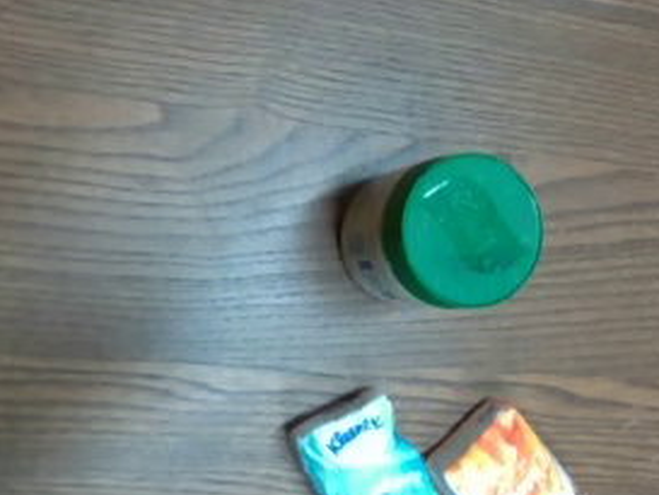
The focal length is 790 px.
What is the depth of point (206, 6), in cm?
38.2
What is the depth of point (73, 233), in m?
0.36
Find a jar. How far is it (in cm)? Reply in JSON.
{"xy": [445, 220], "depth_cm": 32.2}
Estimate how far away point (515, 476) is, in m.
0.39
